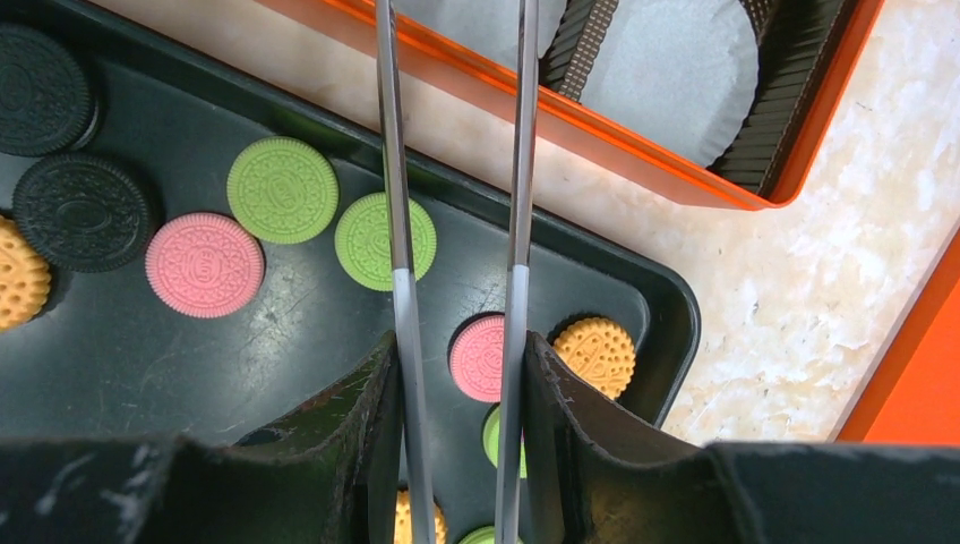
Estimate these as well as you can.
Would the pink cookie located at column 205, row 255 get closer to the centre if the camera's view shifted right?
no
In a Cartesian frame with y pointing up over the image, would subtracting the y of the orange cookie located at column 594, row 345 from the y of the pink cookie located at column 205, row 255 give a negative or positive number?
positive
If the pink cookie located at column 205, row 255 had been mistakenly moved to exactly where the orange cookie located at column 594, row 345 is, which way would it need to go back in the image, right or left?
left
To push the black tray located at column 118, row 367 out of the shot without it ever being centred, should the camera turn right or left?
right
